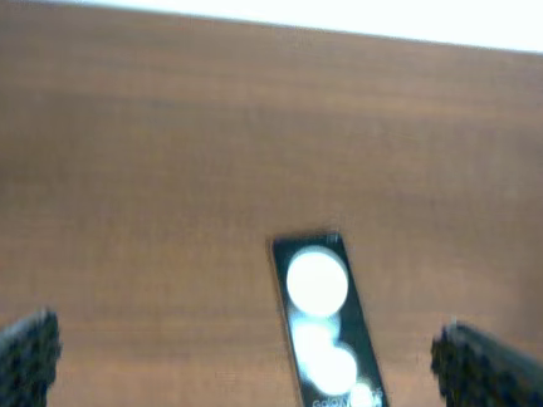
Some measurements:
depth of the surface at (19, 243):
35.7 cm
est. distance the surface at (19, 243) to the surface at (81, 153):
10.5 cm
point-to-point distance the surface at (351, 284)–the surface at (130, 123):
28.3 cm
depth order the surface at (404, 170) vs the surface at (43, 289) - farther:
the surface at (404, 170)
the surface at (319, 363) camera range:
34.4 cm
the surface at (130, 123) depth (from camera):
43.4 cm
